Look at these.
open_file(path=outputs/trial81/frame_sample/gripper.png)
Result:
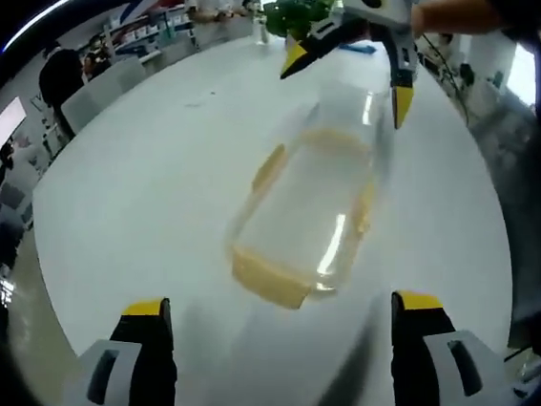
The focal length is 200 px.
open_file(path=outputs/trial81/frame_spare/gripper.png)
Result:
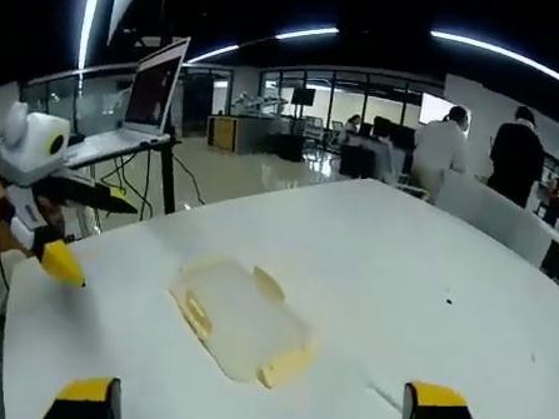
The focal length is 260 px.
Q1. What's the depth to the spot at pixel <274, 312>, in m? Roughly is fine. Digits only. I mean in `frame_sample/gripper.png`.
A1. 0.14

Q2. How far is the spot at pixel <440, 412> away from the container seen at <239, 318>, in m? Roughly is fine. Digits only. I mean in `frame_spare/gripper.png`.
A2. 0.25

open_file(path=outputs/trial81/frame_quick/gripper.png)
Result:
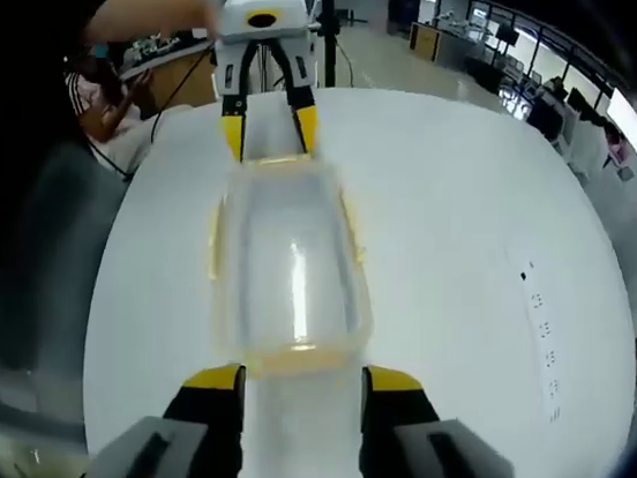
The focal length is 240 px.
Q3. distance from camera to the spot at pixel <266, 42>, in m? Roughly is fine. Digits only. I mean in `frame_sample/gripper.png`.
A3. 0.75

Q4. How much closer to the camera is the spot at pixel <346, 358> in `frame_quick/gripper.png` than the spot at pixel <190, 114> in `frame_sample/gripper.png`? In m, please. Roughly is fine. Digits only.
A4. 0.14

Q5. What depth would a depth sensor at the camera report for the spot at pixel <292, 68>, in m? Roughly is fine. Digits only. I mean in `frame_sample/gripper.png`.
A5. 0.21

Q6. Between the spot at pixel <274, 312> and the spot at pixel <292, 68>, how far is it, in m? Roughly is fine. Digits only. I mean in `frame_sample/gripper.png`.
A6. 0.26

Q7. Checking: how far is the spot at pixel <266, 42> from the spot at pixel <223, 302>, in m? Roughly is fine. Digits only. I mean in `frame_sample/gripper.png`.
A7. 1.05

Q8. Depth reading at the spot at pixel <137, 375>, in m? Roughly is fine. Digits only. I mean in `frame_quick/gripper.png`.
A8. 0.17

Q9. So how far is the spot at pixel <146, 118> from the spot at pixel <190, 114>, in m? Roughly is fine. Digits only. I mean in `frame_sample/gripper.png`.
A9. 0.13

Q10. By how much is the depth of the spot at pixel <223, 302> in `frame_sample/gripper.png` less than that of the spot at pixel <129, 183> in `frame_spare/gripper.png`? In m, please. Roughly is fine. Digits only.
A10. 2.67

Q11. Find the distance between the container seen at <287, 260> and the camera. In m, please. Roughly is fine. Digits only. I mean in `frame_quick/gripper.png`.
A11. 0.25

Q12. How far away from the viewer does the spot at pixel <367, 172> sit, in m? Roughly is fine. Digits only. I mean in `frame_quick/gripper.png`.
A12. 0.33

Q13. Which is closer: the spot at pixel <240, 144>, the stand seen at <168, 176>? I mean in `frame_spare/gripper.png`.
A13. stand seen at <168, 176>

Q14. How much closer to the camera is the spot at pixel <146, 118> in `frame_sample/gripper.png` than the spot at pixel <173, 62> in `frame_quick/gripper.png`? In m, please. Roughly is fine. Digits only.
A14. 0.74

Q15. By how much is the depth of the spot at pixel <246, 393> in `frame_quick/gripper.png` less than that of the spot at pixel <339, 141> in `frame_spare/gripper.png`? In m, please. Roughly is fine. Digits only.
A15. 4.51

